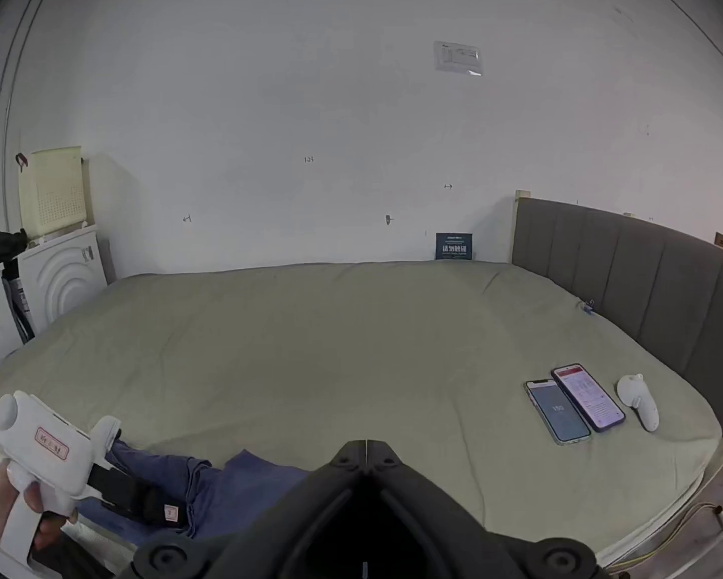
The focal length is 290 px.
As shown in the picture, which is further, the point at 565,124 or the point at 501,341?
the point at 565,124

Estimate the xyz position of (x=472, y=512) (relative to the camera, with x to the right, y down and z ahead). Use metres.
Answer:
(0.124, 0.245, 0.236)

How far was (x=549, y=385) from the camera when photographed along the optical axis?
16.44 inches

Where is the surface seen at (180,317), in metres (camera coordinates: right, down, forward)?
(-0.529, 0.071, 0.726)

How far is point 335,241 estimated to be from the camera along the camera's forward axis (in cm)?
127.6

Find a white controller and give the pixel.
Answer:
(636,401)

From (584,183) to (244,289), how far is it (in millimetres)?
1678

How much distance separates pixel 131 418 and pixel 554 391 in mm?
738

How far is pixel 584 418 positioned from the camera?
33.6 centimetres

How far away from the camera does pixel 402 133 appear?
1.120 m

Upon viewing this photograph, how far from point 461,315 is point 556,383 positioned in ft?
1.000

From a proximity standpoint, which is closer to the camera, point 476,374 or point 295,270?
point 476,374

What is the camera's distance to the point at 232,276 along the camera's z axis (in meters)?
1.117

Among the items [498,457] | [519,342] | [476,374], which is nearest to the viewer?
[498,457]

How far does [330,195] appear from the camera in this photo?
1.211 metres

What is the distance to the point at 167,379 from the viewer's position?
1.503 feet

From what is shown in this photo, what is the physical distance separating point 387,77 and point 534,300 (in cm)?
107.2

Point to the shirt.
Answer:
[252, 478]

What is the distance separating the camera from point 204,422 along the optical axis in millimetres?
367
